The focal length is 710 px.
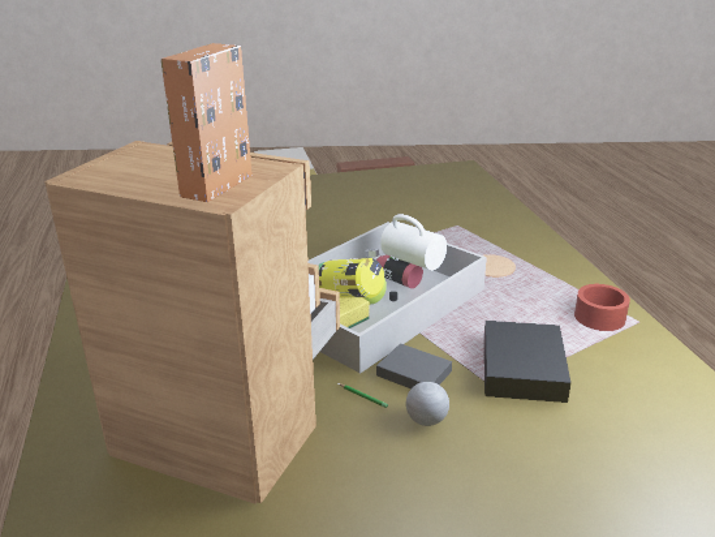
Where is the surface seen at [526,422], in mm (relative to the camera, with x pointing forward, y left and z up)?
(1093, -262, -239)

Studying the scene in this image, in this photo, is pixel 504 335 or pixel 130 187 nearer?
pixel 130 187

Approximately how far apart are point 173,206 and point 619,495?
2.287ft

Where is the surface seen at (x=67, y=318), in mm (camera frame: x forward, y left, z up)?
(1378, 560, -97)

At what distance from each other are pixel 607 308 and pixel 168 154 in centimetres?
82.5

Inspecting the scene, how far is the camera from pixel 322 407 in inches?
44.63

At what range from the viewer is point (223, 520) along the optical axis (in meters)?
0.93

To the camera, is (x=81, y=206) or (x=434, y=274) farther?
(x=434, y=274)

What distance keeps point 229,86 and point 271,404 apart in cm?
40.9

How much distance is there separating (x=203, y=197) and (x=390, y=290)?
717 mm

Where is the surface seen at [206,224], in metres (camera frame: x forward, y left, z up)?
(0.773, 0.164, 0.047)

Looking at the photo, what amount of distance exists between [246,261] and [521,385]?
54.0cm

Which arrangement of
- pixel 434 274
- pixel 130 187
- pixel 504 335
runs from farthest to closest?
pixel 434 274
pixel 504 335
pixel 130 187

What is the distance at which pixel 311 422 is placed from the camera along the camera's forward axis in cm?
107.6

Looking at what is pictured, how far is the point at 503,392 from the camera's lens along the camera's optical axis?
1.14 metres

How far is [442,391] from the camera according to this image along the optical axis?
1.07m

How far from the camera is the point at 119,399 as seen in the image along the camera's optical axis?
38.37 inches

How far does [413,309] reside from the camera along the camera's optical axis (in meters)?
1.27

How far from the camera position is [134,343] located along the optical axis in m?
0.91

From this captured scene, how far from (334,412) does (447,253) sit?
1.624ft

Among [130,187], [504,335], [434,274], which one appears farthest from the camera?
[434,274]

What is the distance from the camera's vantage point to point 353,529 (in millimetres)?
917
